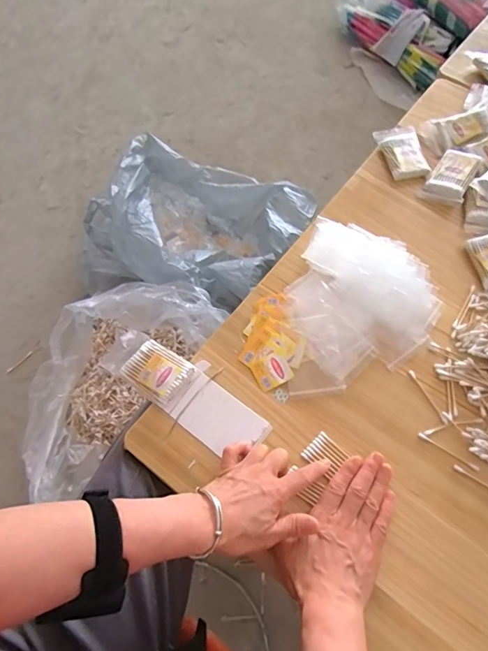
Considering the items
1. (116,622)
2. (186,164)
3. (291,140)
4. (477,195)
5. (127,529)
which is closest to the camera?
(127,529)

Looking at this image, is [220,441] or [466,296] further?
[466,296]

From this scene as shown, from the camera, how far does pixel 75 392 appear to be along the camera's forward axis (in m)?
0.964

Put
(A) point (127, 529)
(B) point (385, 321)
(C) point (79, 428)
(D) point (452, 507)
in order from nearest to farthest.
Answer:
1. (A) point (127, 529)
2. (D) point (452, 507)
3. (B) point (385, 321)
4. (C) point (79, 428)

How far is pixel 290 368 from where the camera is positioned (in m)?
0.513

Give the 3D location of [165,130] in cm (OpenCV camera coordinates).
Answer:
(-26.7, -66.5, 148.9)

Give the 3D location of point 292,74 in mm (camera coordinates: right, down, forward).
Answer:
(173, -891, 1542)

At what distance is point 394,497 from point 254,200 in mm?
863

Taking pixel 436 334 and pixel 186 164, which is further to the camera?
pixel 186 164

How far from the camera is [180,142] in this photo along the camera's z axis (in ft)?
4.793

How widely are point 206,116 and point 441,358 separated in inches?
49.98

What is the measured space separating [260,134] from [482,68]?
785mm

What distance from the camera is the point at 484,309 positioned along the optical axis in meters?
0.531

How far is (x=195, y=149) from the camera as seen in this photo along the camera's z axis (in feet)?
4.763

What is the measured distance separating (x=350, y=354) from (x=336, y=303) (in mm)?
64

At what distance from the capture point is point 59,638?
40.6 centimetres

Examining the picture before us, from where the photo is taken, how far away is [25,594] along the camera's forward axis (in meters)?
0.293

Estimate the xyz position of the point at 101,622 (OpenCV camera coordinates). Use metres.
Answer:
(-0.130, 0.272, 0.397)

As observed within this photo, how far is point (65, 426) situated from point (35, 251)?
675mm

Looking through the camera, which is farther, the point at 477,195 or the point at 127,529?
the point at 477,195

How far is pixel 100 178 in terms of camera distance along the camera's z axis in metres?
1.449

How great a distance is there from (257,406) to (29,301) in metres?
0.988

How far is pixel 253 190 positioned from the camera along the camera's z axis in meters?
1.125
